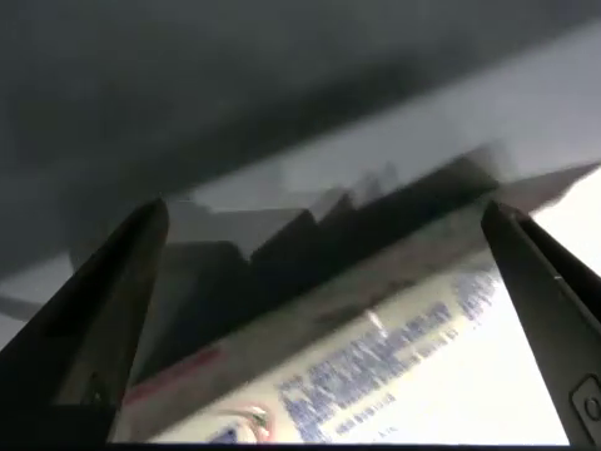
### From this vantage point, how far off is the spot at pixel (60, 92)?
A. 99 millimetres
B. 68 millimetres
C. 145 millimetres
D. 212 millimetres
C

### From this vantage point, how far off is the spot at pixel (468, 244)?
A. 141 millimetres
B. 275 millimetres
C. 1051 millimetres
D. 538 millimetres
A

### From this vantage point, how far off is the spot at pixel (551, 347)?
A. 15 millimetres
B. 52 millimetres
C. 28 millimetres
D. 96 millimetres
D

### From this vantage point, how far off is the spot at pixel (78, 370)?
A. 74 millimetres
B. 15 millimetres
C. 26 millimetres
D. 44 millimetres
A

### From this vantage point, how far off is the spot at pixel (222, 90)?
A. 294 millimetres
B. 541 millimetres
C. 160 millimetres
C

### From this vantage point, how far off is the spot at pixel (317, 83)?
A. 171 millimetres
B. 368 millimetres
A

